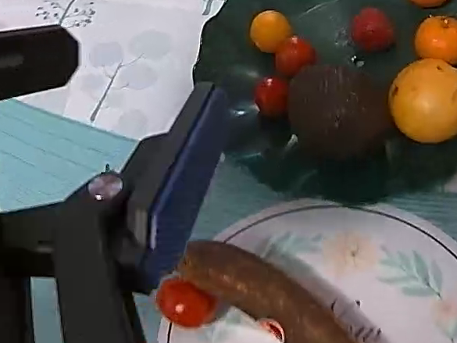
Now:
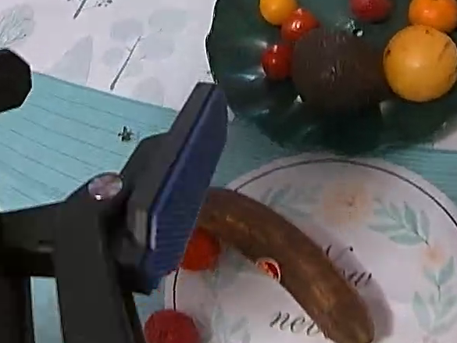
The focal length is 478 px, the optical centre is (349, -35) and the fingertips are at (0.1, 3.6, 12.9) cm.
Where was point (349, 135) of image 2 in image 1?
[352, 181]
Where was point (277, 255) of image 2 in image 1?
[278, 314]
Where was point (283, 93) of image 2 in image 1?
[279, 133]
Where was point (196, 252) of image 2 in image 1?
[190, 310]
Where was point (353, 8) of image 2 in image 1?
[353, 35]
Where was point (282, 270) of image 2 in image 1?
[284, 329]
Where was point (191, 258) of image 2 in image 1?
[185, 316]
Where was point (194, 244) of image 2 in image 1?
[187, 300]
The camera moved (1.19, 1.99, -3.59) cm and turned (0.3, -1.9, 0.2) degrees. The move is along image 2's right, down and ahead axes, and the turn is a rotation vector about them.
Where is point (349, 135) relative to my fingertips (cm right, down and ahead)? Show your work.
Same point in image 1: (352, 181)
Lens distortion: too large to triangulate
Depth: about 30.9 cm
Right of the camera: about 0.0 cm
Down from the camera: about 11.5 cm
From the fingertips = (right, down, depth) - fingertips = (0.0, 11.5, 30.9) - (0.1, 3.6, 12.9) = (-0.1, 7.9, 18.0) cm
Between the fingers? no
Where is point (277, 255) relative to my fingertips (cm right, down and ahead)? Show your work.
Same point in image 1: (278, 314)
Lens distortion: too large to triangulate
Depth: about 23.6 cm
Right of the camera: about -4.1 cm
Down from the camera: about 16.7 cm
From the fingertips = (right, down, depth) - fingertips = (-4.1, 16.7, 23.6) - (0.1, 3.6, 12.9) = (-4.2, 13.1, 10.7) cm
Between the fingers? no
